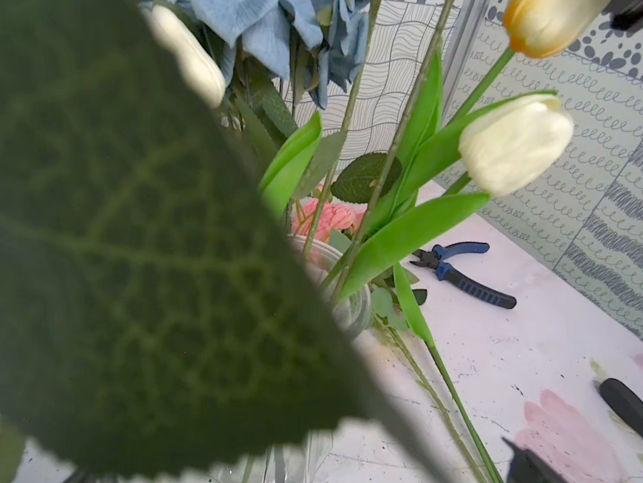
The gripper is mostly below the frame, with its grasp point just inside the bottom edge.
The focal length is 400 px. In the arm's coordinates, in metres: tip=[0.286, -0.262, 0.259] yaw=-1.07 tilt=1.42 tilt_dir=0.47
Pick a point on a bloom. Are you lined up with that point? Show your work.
Bloom: at (515, 142)
Where the gripper would land, going straight down: below the picture
Gap right in the picture ≈ 0.077 m
Gap up in the picture ≈ 0.109 m
Picture right, in the arm's axes = (cos(yaw), sin(yaw)) = (cos(-1.07), sin(-1.07)) = (0.480, -0.877)
Picture up, in the arm's axes = (-sin(yaw), cos(yaw)) = (0.877, 0.480)
Move = gap right × picture right + gap up × picture up = 0.077 × (0.480, -0.877) + 0.109 × (0.877, 0.480) = (0.133, -0.015) m
Goal = tip + move = (0.286, -0.262) + (0.133, -0.015) = (0.419, -0.277) m
Length of the move = √(0.133² + (-0.015)²) = 0.134 m
Lined up (within 0.02 m)? 0.134 ≥ 0.02, so no
